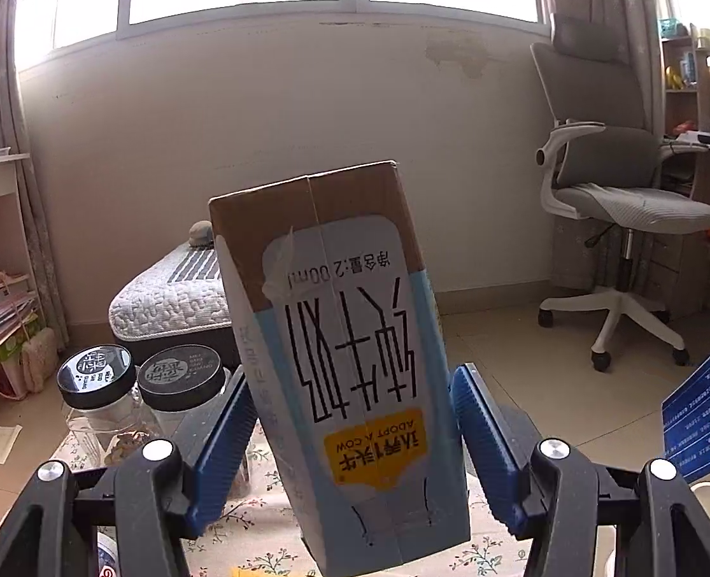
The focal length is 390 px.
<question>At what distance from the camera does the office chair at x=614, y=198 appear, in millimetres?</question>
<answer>865 mm</answer>
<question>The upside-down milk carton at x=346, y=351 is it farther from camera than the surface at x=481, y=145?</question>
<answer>No</answer>
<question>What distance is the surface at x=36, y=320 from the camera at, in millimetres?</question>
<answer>985 mm</answer>
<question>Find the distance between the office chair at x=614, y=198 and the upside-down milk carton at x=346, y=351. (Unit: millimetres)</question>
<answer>1068 mm</answer>
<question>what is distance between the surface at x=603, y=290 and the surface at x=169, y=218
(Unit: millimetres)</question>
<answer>1470 mm</answer>
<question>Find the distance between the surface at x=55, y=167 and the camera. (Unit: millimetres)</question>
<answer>1010 mm</answer>
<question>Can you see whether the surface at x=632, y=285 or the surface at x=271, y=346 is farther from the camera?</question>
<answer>The surface at x=632, y=285</answer>
